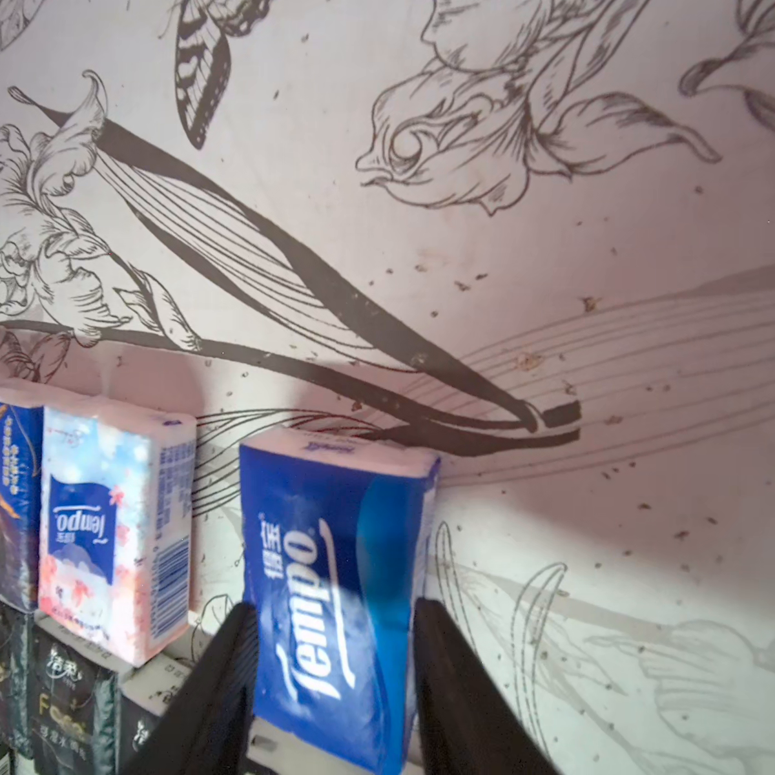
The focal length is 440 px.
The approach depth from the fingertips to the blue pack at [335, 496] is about 0.016 meters.
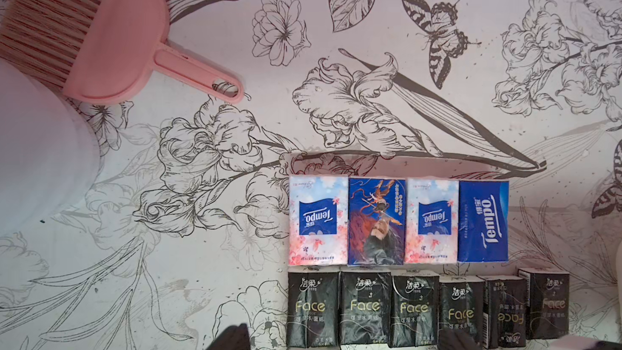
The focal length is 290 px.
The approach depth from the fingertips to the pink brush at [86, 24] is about 0.215 meters.
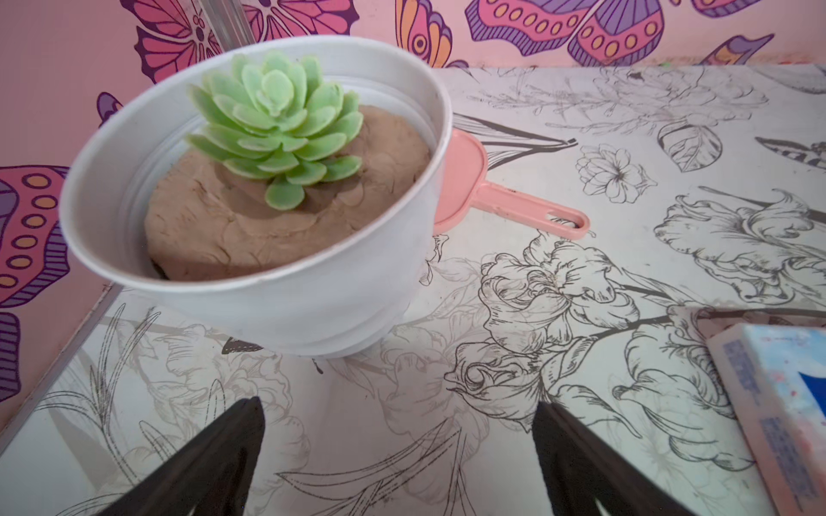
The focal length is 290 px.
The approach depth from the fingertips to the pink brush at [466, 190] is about 0.164 meters.
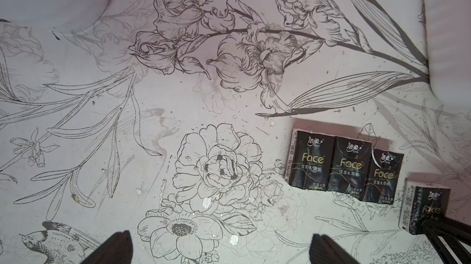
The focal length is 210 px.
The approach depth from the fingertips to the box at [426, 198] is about 0.130 meters.
